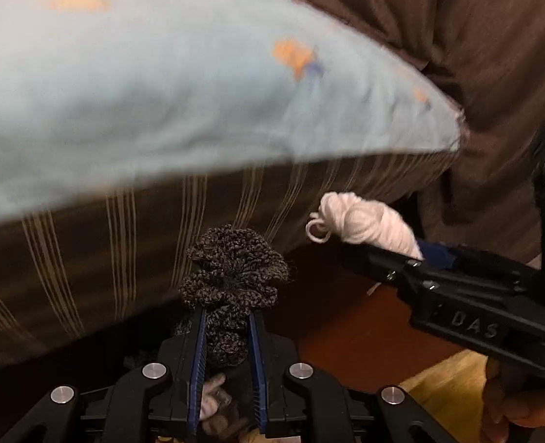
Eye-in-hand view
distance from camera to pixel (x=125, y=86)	114mm
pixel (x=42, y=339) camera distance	152mm
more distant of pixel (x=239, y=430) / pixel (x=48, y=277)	pixel (x=239, y=430)
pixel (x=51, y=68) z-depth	94mm
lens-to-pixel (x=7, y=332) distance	118mm
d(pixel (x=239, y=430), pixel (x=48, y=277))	429mm
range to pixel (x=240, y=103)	156mm
